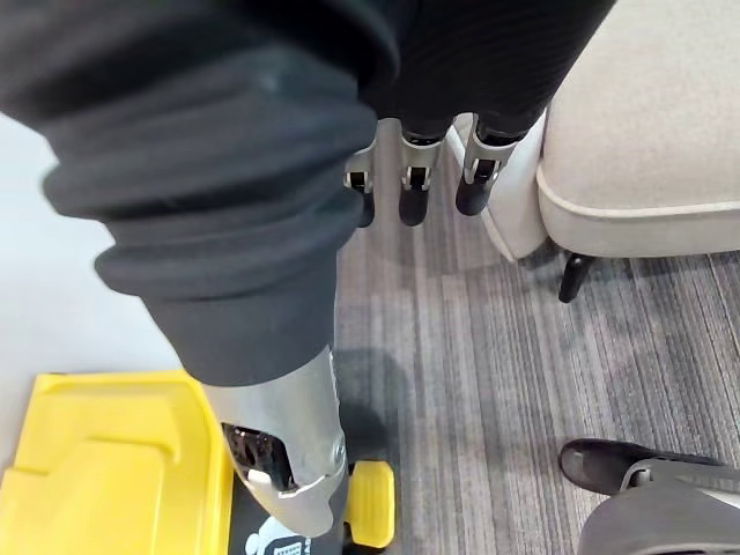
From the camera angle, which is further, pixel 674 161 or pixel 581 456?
pixel 581 456

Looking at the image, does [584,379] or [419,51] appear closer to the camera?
[419,51]

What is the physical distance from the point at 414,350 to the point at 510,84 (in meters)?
0.587

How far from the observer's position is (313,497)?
0.249ft

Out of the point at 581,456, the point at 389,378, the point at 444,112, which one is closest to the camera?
the point at 444,112

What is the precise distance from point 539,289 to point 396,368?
28.1 centimetres

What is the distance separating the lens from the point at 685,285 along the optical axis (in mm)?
513

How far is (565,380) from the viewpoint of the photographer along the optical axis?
21.15 inches

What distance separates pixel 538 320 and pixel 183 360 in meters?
0.608

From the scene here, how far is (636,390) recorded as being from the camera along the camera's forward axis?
0.501 m

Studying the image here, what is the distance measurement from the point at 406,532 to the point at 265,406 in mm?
615

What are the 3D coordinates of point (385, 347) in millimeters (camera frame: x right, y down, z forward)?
(46, 107, 661)

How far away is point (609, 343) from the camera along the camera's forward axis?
530 millimetres

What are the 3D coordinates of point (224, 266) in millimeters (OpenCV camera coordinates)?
(-19, -3, 50)

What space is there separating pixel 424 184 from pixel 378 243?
574mm

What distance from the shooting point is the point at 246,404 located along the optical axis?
0.210 ft

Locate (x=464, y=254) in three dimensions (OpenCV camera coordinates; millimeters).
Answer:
(192, -67, 652)

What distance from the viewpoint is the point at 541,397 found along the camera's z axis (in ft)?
1.780

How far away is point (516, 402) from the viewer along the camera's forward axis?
553 mm

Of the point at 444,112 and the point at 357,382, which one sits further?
the point at 357,382

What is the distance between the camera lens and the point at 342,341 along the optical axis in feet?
2.312

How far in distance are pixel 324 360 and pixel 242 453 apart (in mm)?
27

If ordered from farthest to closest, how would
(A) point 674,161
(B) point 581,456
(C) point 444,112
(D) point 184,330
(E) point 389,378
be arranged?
(E) point 389,378
(B) point 581,456
(A) point 674,161
(C) point 444,112
(D) point 184,330
